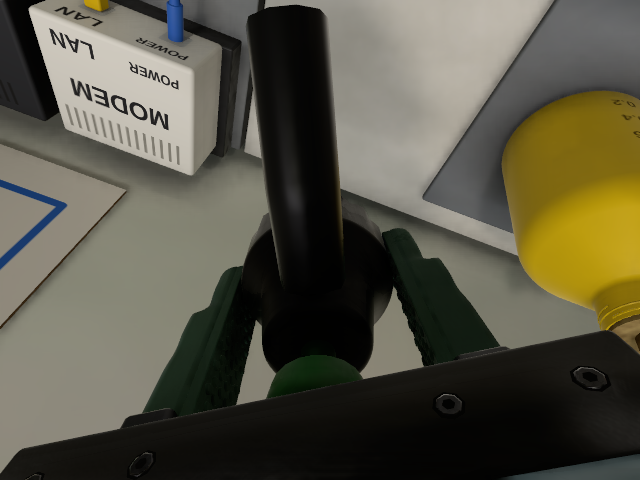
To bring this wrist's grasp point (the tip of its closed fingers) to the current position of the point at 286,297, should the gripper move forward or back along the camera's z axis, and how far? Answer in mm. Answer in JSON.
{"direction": "back", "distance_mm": 48}

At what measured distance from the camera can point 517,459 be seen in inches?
1.80

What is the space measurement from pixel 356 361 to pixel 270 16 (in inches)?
3.58

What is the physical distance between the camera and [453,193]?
1.264ft

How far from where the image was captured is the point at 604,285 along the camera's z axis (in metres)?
0.214

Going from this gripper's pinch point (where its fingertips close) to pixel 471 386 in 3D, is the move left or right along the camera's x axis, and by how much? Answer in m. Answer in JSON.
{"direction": "right", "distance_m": 0.025}

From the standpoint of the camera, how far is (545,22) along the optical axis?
0.858ft

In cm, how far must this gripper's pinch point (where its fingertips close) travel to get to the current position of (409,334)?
22.6

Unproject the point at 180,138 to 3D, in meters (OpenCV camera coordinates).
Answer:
(-0.125, -0.091, 0.321)

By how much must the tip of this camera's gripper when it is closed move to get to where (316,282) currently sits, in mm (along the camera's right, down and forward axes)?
(0, 0, -53)

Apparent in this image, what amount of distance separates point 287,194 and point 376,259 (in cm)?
5.2

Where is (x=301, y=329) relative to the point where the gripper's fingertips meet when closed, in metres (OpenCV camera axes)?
(-0.004, 0.013, -0.052)

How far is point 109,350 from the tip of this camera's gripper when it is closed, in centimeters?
20.4

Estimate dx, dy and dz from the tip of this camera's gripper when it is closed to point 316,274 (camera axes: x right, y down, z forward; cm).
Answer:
(0.0, -0.3, -5.4)

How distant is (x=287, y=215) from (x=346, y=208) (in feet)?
0.169

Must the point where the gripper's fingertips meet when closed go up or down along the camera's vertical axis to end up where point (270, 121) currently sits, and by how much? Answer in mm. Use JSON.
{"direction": "up", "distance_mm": 40}

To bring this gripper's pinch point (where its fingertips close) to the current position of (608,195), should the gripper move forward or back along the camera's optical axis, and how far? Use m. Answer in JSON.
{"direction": "forward", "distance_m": 0.059}

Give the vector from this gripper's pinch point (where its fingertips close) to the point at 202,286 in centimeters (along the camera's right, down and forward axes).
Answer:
(-10.3, 2.9, 16.5)

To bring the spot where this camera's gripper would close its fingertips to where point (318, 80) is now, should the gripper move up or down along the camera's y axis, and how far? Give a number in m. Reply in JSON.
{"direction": "up", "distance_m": 0.049}

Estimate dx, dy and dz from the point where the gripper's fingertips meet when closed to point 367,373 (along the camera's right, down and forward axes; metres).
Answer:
(0.042, 0.103, 0.157)
